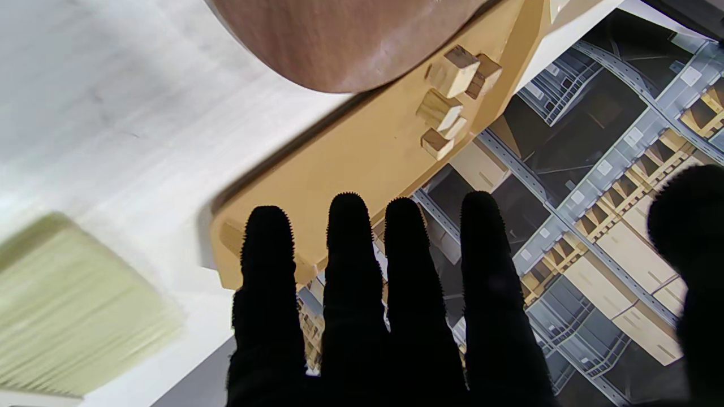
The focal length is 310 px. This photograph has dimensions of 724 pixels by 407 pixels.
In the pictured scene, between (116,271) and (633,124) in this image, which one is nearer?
(116,271)

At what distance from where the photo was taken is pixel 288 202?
239 mm

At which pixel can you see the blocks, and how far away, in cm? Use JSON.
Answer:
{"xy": [452, 74], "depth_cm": 23.2}

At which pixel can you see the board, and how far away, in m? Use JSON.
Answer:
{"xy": [350, 40], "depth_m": 0.152}

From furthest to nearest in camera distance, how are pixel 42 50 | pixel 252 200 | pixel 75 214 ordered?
pixel 252 200, pixel 75 214, pixel 42 50

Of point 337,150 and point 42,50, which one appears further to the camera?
point 337,150

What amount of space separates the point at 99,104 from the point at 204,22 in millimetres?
48

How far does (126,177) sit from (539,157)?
1.911 feet

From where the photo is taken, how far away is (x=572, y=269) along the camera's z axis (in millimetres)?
505

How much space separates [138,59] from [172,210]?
0.08m

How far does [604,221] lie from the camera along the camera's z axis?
509 millimetres

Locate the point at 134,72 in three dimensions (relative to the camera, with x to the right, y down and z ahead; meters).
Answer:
(-0.084, -0.047, 0.110)

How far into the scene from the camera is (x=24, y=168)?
10.6 cm

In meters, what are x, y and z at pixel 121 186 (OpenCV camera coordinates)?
(-0.110, -0.007, 0.136)

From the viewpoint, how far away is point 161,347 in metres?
0.26

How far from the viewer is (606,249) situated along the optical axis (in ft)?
1.64

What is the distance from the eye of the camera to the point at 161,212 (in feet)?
0.53

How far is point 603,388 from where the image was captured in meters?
0.46

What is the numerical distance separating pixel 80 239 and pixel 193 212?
0.05 meters
